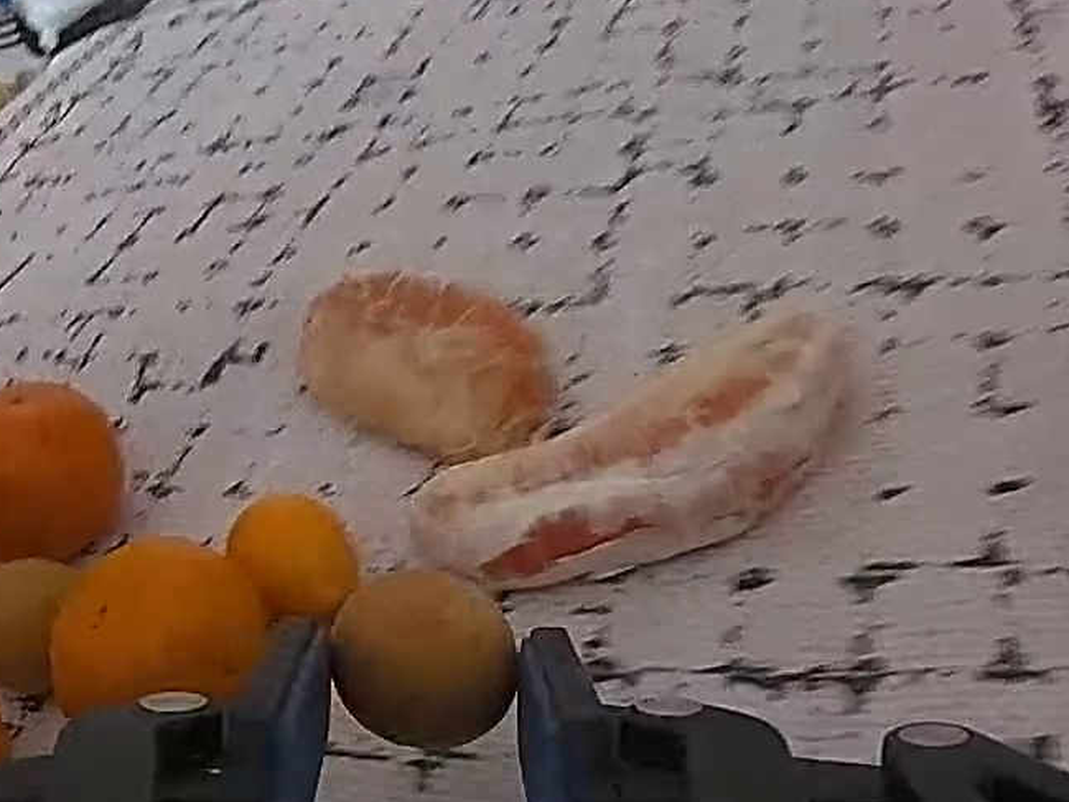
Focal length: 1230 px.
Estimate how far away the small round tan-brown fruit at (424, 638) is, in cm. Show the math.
Physical size ≈ 1.9 cm
Edges: (424, 570), (424, 748)
Size in pixels = 748 − 570 = 178 px
Depth = focal length × physical size / size in pixels = 1230 × 1.9 / 178 = 13.1 cm
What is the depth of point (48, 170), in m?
0.454
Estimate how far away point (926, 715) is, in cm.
16.7
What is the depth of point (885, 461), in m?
0.211
